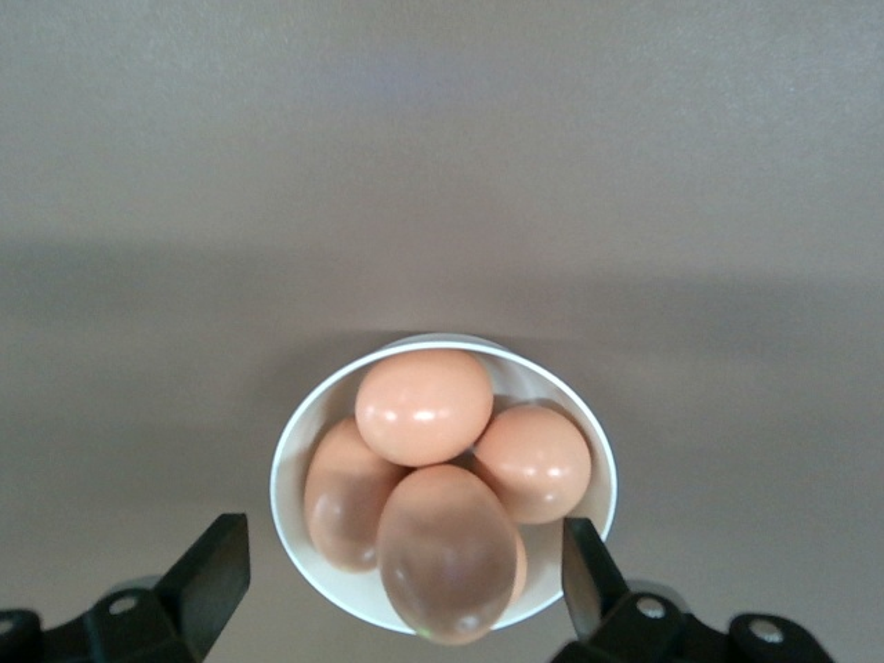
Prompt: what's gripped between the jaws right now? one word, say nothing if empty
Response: Nothing

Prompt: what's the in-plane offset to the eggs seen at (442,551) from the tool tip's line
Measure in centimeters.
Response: Move 1.0 cm right and 0.5 cm down to align with the eggs seen at (442,551).

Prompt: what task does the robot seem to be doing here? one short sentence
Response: It seems to be reaching toward a bowl of eggs, maybe to pick up an egg or the bowl.

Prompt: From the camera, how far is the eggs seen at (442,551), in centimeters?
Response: Estimated at 15.9 cm.

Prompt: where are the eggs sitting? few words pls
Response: in a white bowl

